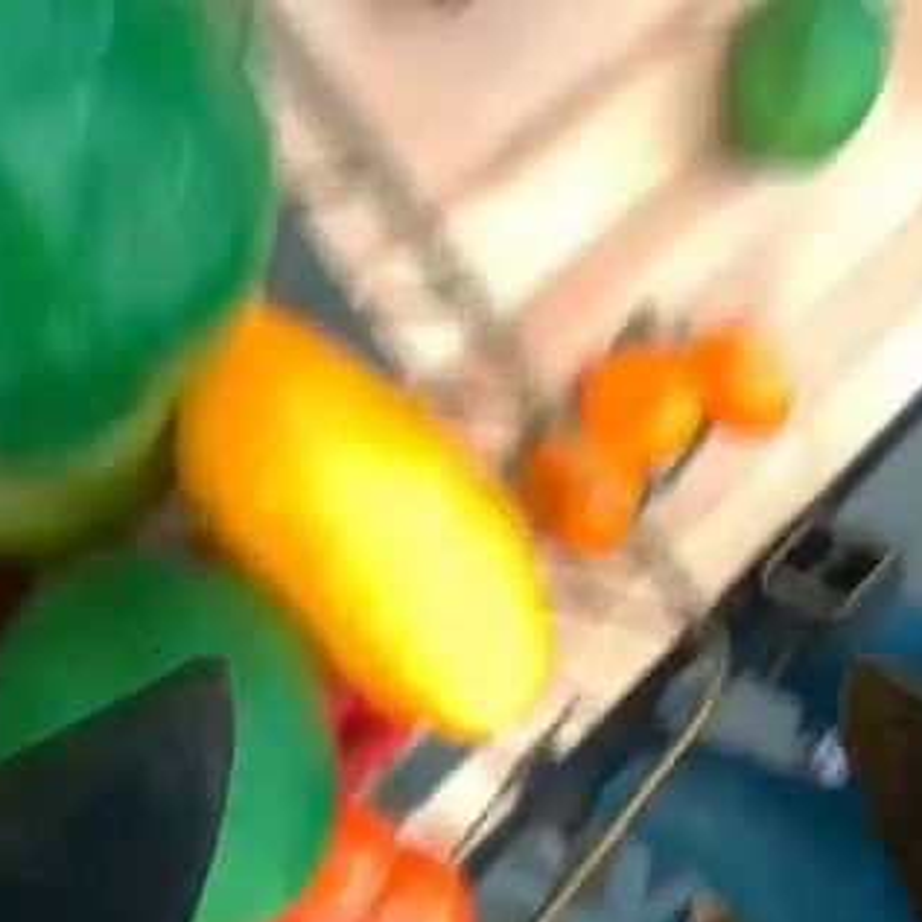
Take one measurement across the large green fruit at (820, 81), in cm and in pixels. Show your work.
Real size ~ 5.2 cm
Edge pixels: (727, 81), (882, 81)
Apparent size = 882 - 727 = 155 px
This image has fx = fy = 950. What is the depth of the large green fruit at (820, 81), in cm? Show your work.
Distance from the camera = focal length * real size / apparent size = 950 * 5.2 / 155 = 31.9 cm
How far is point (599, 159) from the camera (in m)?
0.327
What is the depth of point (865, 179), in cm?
40.4
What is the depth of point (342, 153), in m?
0.278
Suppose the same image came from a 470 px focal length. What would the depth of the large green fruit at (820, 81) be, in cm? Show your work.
Distance from the camera = focal length * real size / apparent size = 470 * 5.2 / 155 = 15.8 cm
